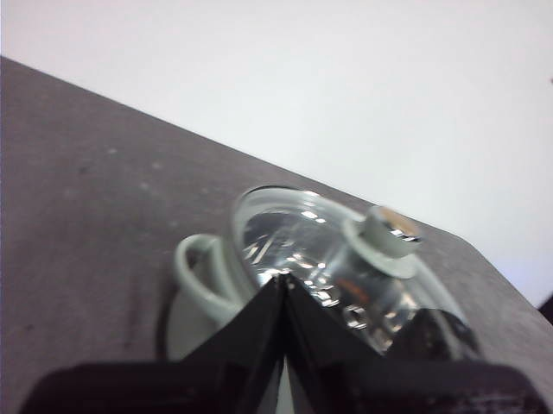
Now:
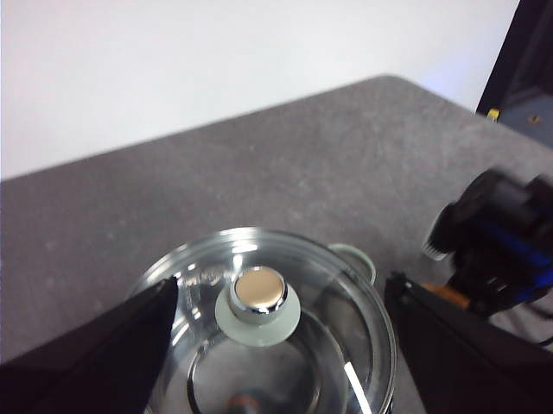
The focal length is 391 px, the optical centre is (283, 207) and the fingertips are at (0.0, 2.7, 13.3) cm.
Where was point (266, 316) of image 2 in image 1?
[397, 242]
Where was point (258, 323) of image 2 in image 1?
[383, 247]
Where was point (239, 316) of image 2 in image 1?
[369, 233]
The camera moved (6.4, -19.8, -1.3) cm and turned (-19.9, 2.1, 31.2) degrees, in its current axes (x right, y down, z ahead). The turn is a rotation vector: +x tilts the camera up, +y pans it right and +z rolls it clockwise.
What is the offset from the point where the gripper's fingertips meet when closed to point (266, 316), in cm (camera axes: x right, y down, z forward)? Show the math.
In image 1: (397, 242)
Lens distortion: small
Corrected for the turn = (397, 242) rotated by (19.9, -2.1, -31.2) degrees = (352, 46)
Parallax in y = 46 - 316 = -270 px
Pixels from centre = 46 - 207 = -161 px
Depth = (focal length * move down - pixels from centre * move ahead) / parallax = (391 * (-19.8) - (-161) * (-1.3)) / (-270) = (-7741.8 - 209.3) / (-270) = -7951.1 / (-270) = 29.4 cm
Right of the camera = (x - centre x) * depth / focal length = (266 - 283) * 29.4 / 391 = -1.3 cm
Down from the camera = (y - centre y) * depth / focal length = (316 - 207) * 29.4 / 391 = 8.2 cm
From the fingertips = (right, down, depth) - fingertips = (-1.3, 8.2, 29.4) - (0.0, 2.7, 13.3) = (-1.3, 5.5, 16.1) cm
Between the fingers? no
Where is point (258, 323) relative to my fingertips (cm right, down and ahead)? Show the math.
In image 1: (383, 247)
Lens distortion: small
Corrected for the turn = (383, 247) rotated by (19.9, -2.1, -31.2) degrees = (342, 59)
Parallax in y = 59 - 323 = -264 px
Pixels from centre = 59 - 207 = -148 px
Depth = (focal length * move down - pixels from centre * move ahead) / parallax = (391 * (-19.8) - (-148) * (-1.3)) / (-264) = (-7741.8 - 192.4) / (-264) = -7934.2 / (-264) = 30.1 cm
Right of the camera = (x - centre x) * depth / focal length = (258 - 283) * 30.1 / 391 = -1.9 cm
Down from the camera = (y - centre y) * depth / focal length = (323 - 207) * 30.1 / 391 = 8.9 cm
From the fingertips = (right, down, depth) - fingertips = (-1.9, 8.9, 30.1) - (0.0, 2.7, 13.3) = (-1.9, 6.2, 16.8) cm
Between the fingers? no
